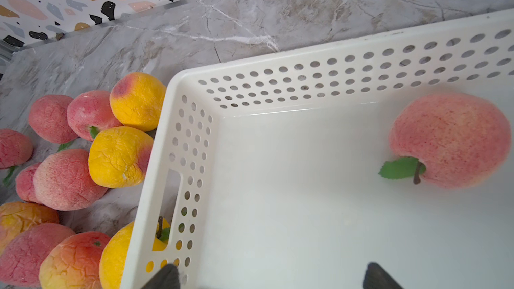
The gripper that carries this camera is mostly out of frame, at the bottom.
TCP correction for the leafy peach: right 4.7 inches / up 0.9 inches
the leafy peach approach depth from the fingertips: 3.0 inches
